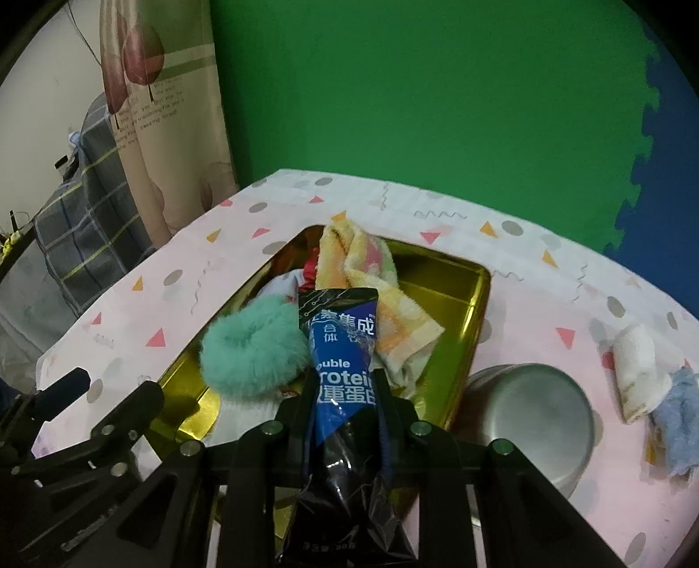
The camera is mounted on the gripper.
Prompt: Farther one, the spot at (380, 411) or the spot at (531, 209)?
Response: It would be the spot at (531, 209).

Prompt: the spot at (209, 370) further from lens than the spot at (505, 327)
Answer yes or no.
Response: No.

Prompt: depth from camera for the spot at (274, 224)
Response: I'd estimate 0.365 m.

